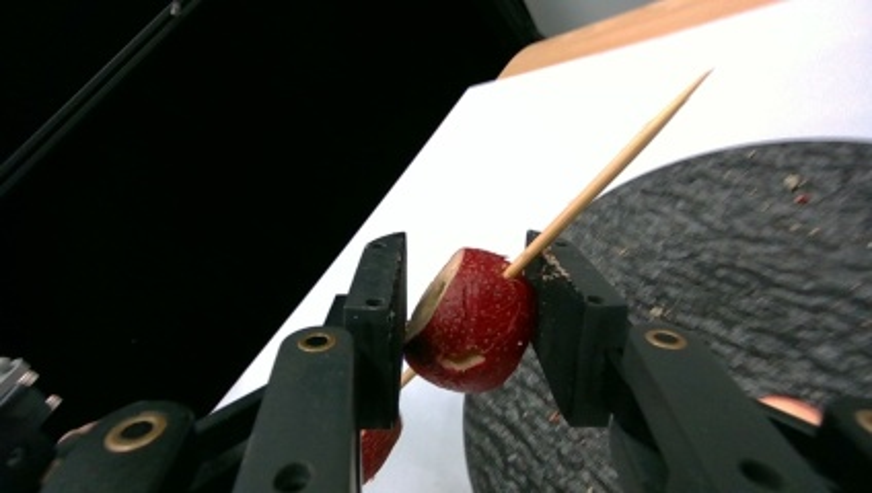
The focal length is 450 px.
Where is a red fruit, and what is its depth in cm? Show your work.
Location: (474, 315)
Edges: (442, 385), (505, 260)
Span in the image = sqrt((505 - 442)**2 + (385 - 260)**2) = 140 px
Physical span ~ 2.8 cm
Distance from the camera = focal length * physical span / span in the image = 450 * 2.8 / 140 = 9.0 cm
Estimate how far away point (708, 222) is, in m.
0.202
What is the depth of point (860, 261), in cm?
15.3
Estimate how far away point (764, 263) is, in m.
0.177
